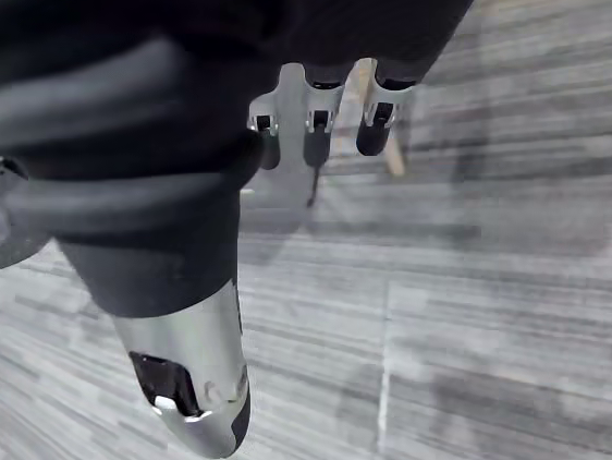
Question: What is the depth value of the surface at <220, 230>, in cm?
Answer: 5.8 cm.

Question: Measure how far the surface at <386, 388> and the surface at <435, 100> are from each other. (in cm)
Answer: 54.0 cm.

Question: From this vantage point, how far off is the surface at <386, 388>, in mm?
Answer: 563 mm.

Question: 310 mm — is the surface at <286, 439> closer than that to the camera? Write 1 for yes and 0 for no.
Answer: 0

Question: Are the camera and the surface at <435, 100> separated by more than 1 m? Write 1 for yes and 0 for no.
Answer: 0

